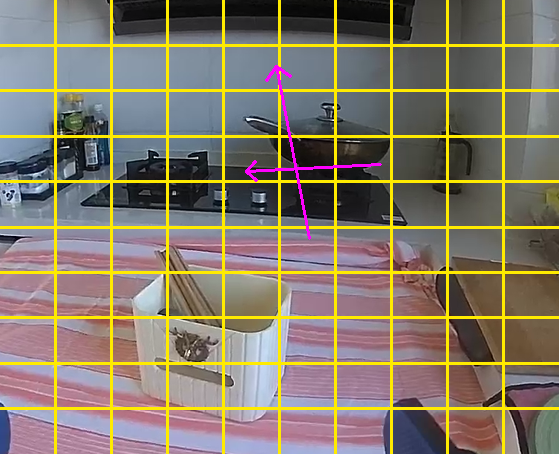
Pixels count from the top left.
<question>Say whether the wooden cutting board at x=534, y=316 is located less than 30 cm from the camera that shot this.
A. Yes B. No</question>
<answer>B.</answer>
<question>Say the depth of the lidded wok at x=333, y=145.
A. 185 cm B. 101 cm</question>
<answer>B.</answer>
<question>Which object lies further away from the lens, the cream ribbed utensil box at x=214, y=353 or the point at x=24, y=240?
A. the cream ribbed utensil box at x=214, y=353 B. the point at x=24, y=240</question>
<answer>B.</answer>
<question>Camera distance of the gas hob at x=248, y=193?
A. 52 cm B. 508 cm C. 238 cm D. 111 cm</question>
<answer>D.</answer>
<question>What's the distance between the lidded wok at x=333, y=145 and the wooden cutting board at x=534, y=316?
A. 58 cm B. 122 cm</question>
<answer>A.</answer>
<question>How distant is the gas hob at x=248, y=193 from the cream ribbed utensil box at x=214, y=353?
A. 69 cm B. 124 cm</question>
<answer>A.</answer>
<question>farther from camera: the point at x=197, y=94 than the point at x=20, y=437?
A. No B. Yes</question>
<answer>B.</answer>
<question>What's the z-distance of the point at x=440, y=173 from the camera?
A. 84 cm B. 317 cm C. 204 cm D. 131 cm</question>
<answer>D.</answer>
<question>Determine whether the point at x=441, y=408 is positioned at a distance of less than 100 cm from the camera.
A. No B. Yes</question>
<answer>B.</answer>
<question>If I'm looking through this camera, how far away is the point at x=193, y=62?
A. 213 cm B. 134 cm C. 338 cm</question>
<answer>B.</answer>
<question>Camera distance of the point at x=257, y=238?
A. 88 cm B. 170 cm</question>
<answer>A.</answer>
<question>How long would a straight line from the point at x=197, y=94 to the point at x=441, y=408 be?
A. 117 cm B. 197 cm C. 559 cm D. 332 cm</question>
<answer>A.</answer>
